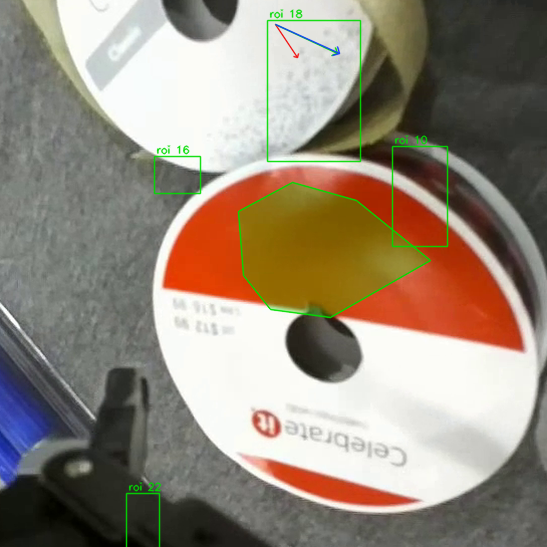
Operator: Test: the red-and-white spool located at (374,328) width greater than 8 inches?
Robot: no
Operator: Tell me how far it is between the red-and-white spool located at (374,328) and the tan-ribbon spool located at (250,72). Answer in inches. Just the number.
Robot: 2.6
